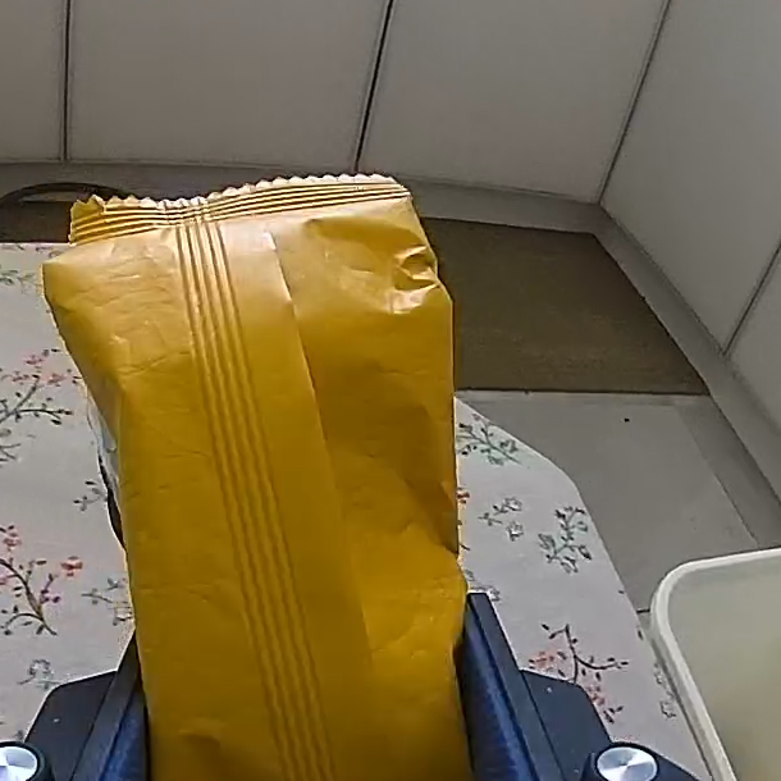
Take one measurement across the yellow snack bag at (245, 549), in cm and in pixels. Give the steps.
True size ≈ 4.5 cm
Edges: (125, 563), (460, 526)
Size in pixels = √((460 - 125)² + (563 - 526)²) = 337 px
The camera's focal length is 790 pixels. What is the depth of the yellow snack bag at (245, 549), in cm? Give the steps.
Distance = focal length · true size / size in pixels = 790 · 4.5 / 337 = 10.5 cm
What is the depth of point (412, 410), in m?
0.10
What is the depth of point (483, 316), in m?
1.01
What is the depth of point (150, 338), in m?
0.10
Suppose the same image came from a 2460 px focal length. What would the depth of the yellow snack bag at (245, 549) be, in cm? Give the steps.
Distance = focal length · true size / size in pixels = 2460 · 4.5 / 337 = 32.8 cm
